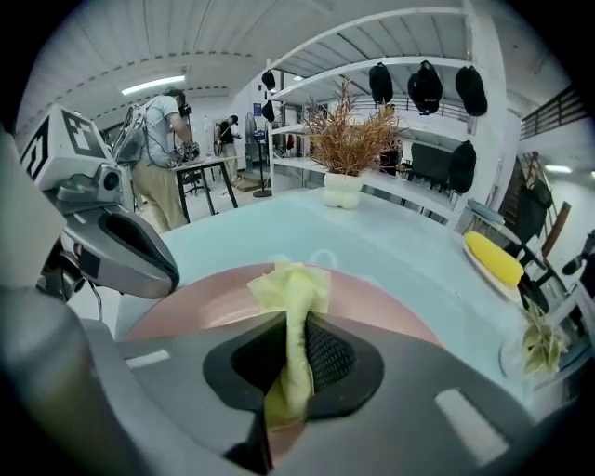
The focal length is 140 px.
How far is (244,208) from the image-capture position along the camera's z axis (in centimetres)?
32.7

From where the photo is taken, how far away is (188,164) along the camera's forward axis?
3.186 feet

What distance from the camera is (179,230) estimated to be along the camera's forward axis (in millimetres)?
251

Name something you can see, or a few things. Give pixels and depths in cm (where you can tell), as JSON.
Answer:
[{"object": "cloth", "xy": [294, 288]}, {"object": "plate", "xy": [195, 307], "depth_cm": 10.0}]

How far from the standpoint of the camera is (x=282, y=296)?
112 mm

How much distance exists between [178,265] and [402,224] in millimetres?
433

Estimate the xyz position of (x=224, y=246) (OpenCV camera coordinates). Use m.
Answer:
(-0.115, 0.010, 0.211)

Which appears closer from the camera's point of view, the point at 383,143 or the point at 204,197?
the point at 383,143

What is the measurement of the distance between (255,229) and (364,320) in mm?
221

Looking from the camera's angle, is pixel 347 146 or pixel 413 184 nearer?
pixel 347 146

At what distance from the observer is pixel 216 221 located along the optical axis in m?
0.277

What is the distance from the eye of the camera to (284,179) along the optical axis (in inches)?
95.66

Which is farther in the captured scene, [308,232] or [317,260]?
[308,232]

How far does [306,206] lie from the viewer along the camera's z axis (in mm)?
339

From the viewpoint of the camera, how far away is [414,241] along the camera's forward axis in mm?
223

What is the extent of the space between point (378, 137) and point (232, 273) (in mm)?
313

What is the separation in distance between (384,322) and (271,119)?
202.2 centimetres

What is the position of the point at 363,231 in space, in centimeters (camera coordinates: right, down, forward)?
(12.8, -1.9, 25.0)
